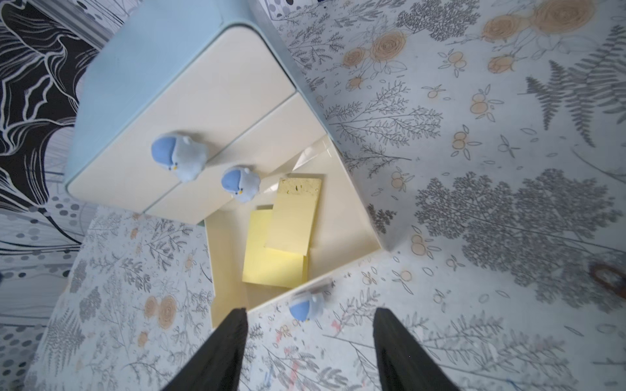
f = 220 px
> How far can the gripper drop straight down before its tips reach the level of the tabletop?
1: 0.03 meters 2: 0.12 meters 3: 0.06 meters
2
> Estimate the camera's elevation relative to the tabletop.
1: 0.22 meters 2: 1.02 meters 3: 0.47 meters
1
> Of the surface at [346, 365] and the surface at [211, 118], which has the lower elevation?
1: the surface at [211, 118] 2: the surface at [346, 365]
2
